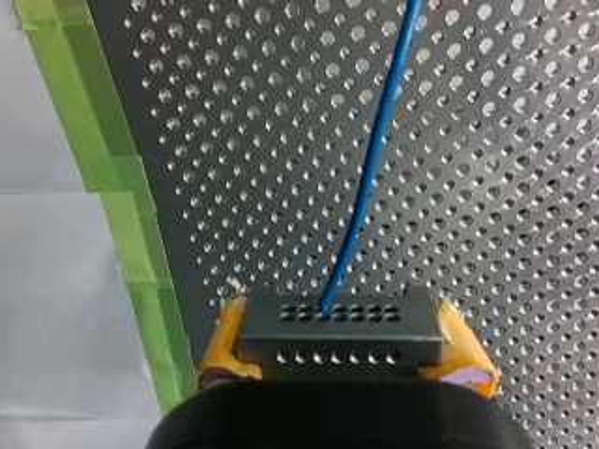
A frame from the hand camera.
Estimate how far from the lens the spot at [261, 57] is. Approx. 38.3 centimetres
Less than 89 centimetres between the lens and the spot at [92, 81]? Yes
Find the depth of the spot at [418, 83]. Approx. 37.4 centimetres
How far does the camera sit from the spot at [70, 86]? Approx. 41.4 centimetres
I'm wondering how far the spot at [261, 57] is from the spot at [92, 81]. Approx. 12.3 centimetres
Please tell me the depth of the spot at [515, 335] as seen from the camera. Approx. 44.4 centimetres
